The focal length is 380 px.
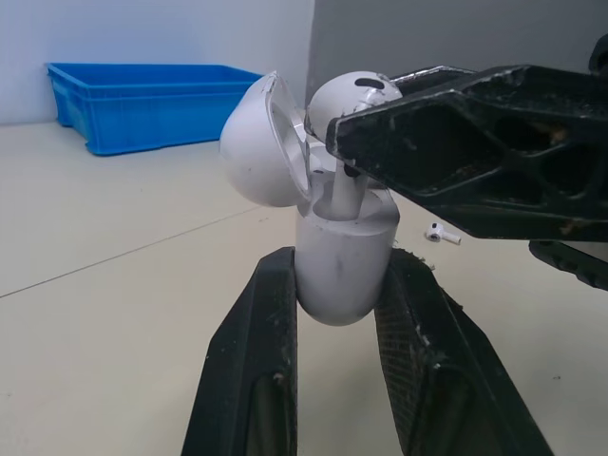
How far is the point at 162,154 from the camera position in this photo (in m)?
0.471

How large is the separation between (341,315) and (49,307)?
215 millimetres

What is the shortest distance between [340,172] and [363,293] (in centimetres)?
2.5

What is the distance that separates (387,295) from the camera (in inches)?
3.04

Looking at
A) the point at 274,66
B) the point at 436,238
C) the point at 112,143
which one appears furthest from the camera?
the point at 274,66

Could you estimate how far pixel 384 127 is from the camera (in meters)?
0.059

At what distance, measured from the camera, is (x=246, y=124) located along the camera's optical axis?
0.212 feet

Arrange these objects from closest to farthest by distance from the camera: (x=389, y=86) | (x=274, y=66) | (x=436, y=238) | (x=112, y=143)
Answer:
1. (x=389, y=86)
2. (x=436, y=238)
3. (x=112, y=143)
4. (x=274, y=66)

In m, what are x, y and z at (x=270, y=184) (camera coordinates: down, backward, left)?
(-0.008, -0.067, 0.006)

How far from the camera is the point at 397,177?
6.2cm

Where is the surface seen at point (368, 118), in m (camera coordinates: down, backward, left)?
(-0.017, -0.058, -0.010)

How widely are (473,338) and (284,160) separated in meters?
0.044

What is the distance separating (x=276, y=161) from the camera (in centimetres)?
6.4

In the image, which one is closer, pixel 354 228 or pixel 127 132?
pixel 354 228

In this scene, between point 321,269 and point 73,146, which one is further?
point 73,146

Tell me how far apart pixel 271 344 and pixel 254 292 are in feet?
0.041

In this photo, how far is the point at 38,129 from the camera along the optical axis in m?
0.511

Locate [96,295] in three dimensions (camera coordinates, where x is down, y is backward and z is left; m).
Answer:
(0.043, -0.232, 0.131)

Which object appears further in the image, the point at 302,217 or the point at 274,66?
the point at 274,66

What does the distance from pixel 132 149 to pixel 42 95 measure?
0.641 feet

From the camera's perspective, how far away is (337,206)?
0.071m

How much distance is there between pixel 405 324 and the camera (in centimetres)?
6.5
